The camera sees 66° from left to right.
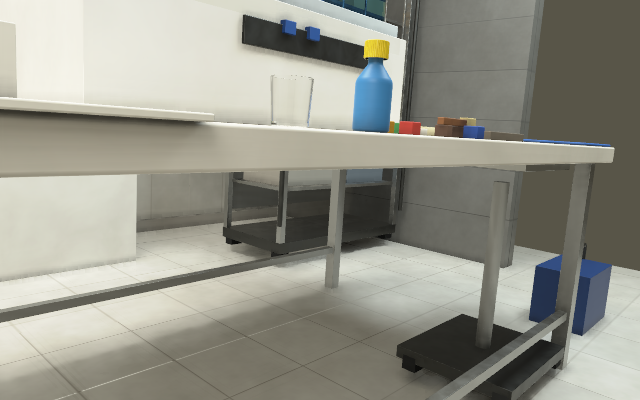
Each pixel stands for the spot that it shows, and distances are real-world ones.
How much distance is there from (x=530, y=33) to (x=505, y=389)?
221.9 cm

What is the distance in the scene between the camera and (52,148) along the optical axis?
38.2 cm

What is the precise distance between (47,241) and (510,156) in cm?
218.9

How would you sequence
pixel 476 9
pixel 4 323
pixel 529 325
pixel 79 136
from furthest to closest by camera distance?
pixel 476 9 > pixel 529 325 > pixel 4 323 > pixel 79 136

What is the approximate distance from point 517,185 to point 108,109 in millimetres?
2977

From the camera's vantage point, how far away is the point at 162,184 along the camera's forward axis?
3.512 meters

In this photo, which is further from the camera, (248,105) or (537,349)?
(537,349)

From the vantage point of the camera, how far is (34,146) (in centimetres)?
37.2

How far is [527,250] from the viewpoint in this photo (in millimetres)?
3608

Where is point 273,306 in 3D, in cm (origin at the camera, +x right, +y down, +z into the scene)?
(-20.3, 46.5, 216.4)

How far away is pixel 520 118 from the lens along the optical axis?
293.1 centimetres

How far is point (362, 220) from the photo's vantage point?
354.8cm

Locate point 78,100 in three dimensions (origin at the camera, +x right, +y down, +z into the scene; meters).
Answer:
(-0.417, -0.172, 0.856)

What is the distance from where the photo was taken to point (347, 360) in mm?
1701

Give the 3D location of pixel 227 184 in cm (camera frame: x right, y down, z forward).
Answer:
(-55.6, -9.3, 297.8)

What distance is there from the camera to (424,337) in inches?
66.48

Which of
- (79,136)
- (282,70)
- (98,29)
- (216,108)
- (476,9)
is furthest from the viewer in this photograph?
(476,9)

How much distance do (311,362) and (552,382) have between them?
0.800m

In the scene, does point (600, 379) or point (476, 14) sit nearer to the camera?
point (600, 379)

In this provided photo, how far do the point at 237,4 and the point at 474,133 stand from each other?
1.821ft

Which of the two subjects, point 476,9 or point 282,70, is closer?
point 282,70

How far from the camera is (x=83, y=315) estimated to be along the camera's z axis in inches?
76.26

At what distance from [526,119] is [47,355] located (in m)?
2.721
